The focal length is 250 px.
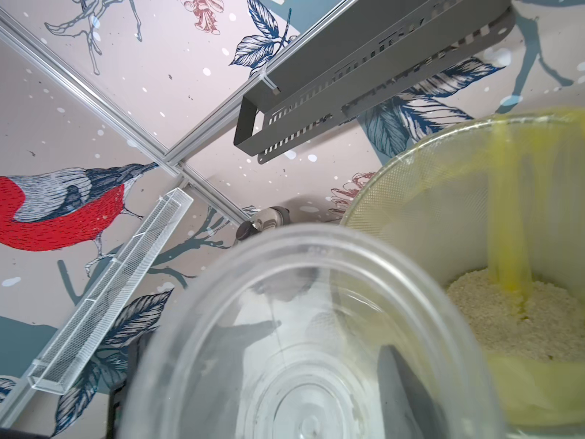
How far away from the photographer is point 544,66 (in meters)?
0.349

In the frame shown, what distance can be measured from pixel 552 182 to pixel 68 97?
0.956 m

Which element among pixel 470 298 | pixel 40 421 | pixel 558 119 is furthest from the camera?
pixel 40 421

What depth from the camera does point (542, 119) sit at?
20.4 cm

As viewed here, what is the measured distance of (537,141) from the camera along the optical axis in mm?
217

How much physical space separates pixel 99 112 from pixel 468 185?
0.856 meters

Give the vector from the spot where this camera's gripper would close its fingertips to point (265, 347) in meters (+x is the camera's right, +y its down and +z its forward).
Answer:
(-0.022, 0.016, 0.043)

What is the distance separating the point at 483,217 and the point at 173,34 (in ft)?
2.073

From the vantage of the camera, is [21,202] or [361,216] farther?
[21,202]

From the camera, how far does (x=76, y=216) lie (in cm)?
62.9

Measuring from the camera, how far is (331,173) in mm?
658

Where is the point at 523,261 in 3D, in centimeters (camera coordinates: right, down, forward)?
(30.6, 5.2, 30.4)

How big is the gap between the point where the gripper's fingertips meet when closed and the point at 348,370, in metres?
0.042

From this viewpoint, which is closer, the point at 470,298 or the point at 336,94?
the point at 336,94

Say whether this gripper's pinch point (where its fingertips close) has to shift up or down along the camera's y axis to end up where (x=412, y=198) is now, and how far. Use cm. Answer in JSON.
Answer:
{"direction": "up", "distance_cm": 7.6}

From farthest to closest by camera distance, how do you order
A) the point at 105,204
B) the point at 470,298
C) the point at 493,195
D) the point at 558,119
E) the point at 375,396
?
the point at 105,204 → the point at 470,298 → the point at 493,195 → the point at 558,119 → the point at 375,396

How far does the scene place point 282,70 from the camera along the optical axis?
1.410 ft

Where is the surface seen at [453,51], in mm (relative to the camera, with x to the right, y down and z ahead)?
(181, -176, 261)

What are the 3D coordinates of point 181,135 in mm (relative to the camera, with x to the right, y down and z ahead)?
(-307, -220, 712)

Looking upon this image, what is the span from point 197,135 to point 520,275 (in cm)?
69.1

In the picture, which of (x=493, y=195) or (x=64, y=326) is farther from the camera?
(x=64, y=326)

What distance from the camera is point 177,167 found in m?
0.792

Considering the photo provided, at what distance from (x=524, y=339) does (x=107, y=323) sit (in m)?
0.742

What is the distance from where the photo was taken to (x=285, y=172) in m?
0.708

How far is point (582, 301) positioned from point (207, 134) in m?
0.728

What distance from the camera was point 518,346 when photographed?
11.95 inches

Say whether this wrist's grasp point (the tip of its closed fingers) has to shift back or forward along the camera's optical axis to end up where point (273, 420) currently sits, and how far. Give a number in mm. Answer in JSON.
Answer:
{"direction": "forward", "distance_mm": 19}
